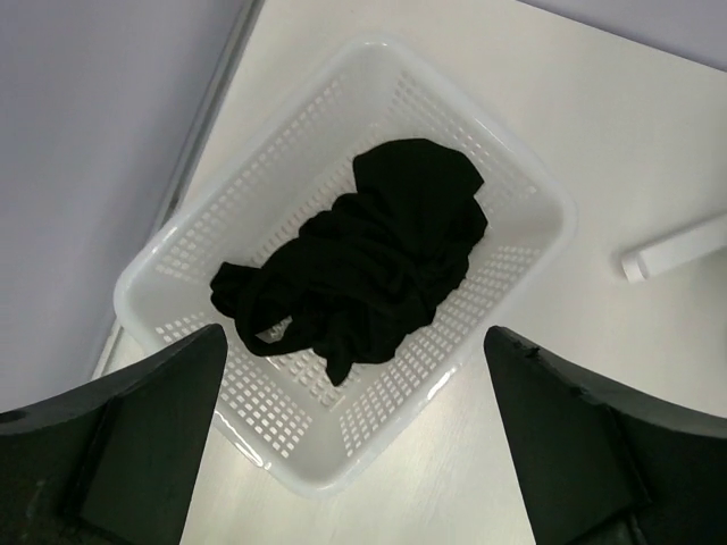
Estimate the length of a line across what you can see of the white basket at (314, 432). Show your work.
Actual size ≈ 26.5 cm
Edge pixels: (238, 156), (456, 370)
Apparent size = √((456 − 238)² + (370 − 156)²) = 305 px
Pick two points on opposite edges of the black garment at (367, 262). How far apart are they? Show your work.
Actual size ≈ 28.3 cm
Edge pixels: (254, 354), (477, 173)
Apparent size = √((477 − 254)² + (354 − 173)²) = 287 px
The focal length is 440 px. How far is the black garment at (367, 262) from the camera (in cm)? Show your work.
Depth = focal length × actual size ÷ apparent size = 440 × 28.3 ÷ 287 = 43.4 cm
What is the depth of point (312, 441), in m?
0.420
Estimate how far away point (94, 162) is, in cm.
40.1
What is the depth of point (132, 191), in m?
0.470
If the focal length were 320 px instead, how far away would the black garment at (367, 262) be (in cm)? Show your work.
Depth = focal length × actual size ÷ apparent size = 320 × 28.3 ÷ 287 = 31.6 cm
